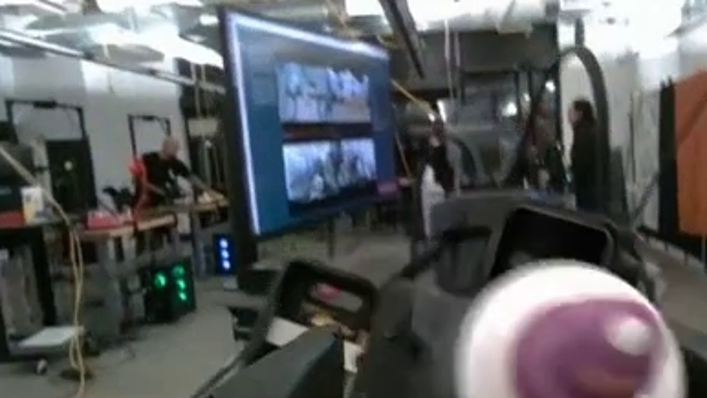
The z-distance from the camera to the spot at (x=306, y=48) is 4.2 ft.
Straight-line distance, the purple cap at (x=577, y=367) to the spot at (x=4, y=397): 12.9 ft.
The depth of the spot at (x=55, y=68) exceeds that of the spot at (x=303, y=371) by 17.9 ft.
